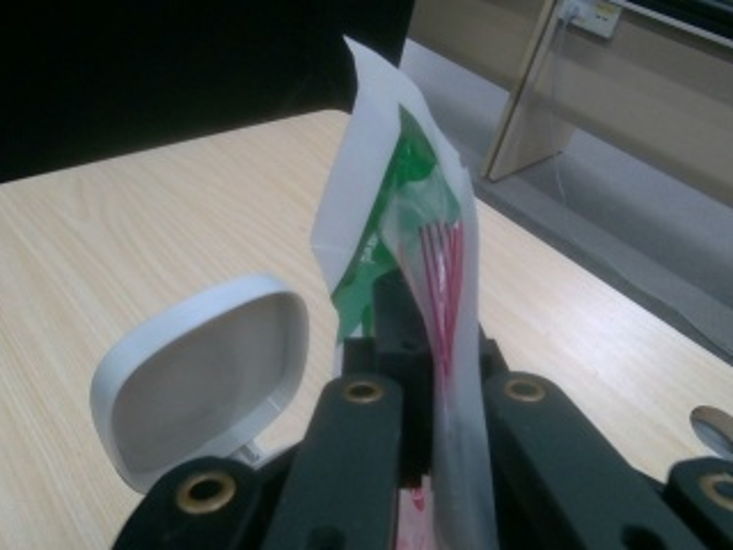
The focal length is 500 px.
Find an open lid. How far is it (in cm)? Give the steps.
Pixel: (207, 379)
Opposite edges: (96, 432), (307, 326)
Size in the image = sqrt((307 - 96)^2 + (432 - 326)^2) = 236 px
Actual size ≈ 7.4 cm
Distance = focal length * actual size / size in the image = 500 * 7.4 / 236 = 15.7 cm
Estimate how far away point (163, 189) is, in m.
0.466
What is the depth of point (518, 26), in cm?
163.0
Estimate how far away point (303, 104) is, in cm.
126.1
